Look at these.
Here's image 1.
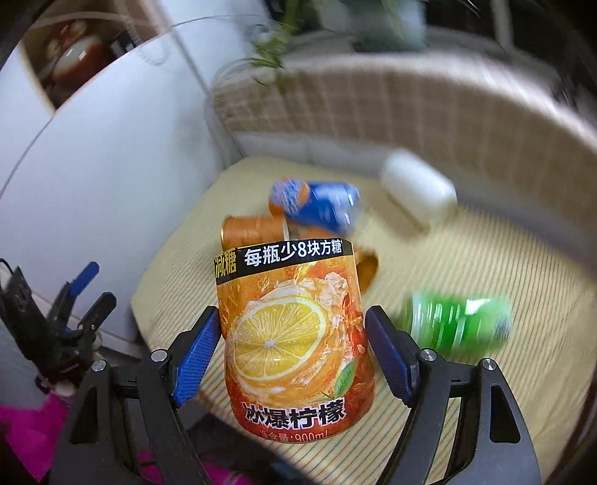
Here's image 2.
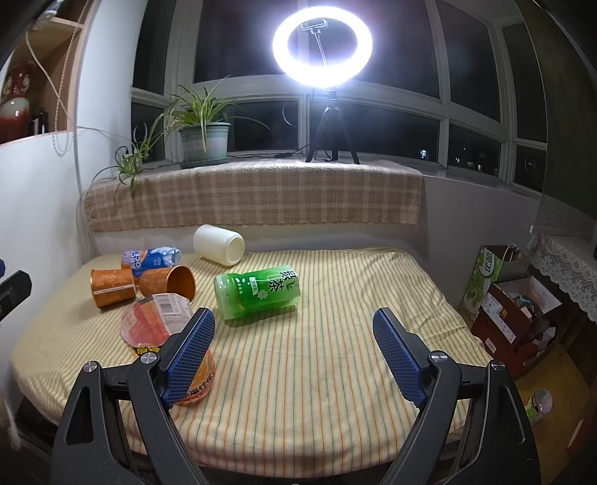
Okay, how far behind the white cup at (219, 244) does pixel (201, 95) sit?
about 53.3 centimeters
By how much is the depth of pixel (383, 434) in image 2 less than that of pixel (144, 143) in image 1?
22.3 centimeters
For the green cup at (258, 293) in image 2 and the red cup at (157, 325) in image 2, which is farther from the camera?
the green cup
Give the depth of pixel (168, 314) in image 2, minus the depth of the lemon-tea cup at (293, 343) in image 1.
12.3 centimeters
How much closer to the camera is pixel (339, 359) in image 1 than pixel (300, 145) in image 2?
104.8 centimeters
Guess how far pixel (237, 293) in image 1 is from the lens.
about 9.4 centimeters
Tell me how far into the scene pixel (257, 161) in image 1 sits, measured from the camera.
about 50.6 centimeters
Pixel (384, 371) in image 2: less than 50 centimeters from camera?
yes
